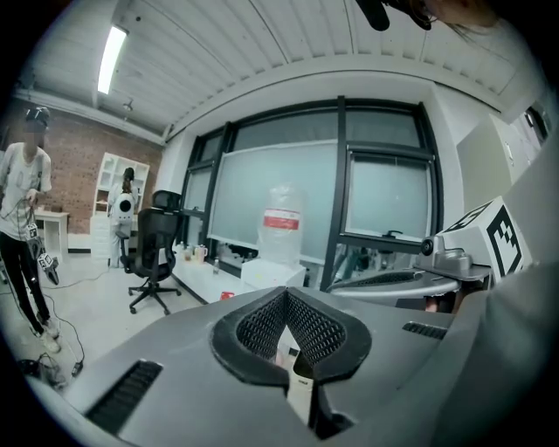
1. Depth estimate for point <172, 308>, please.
Approx. 103.1 cm.
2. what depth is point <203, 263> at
Approx. 164.2 cm.
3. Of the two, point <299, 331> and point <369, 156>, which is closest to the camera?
Point <299, 331>.
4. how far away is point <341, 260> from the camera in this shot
Approx. 103.0 cm.
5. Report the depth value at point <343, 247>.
Approx. 102.2 cm.
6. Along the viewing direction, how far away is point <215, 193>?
Approx. 174.9 cm.
